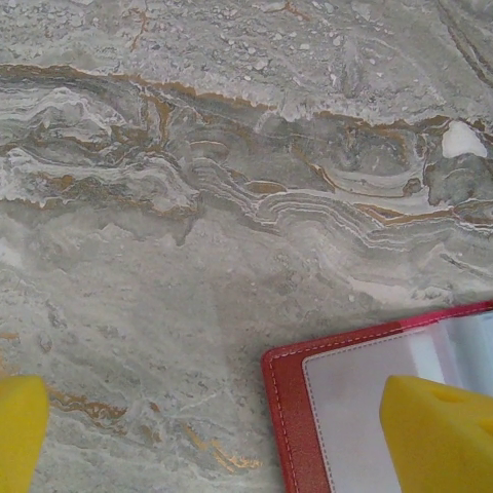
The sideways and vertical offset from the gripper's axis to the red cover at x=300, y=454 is 33 mm right and 64 mm down.
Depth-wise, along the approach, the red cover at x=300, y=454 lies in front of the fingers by 34 mm.
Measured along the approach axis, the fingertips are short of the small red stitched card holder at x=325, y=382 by 51 mm.
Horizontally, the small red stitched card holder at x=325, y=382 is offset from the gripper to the right.
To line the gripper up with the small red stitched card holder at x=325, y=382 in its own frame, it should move 44 mm right and 44 mm down.
